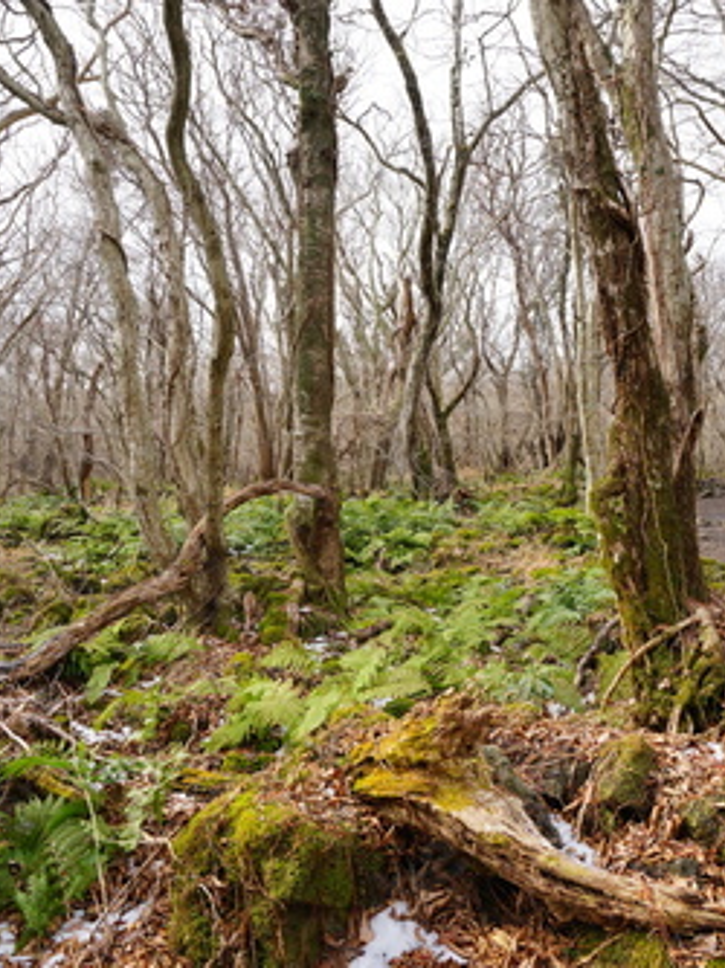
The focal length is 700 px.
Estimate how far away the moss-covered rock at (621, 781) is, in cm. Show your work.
Endpoints: (617, 737), (616, 826)
Actual size ≈ 34.0 cm
Size in the image = √((617 − 616)² + (826 − 737)²) = 89 px
Depth = focal length × actual size ÷ size in the image = 700 × 34.0 ÷ 89 = 267.4 cm
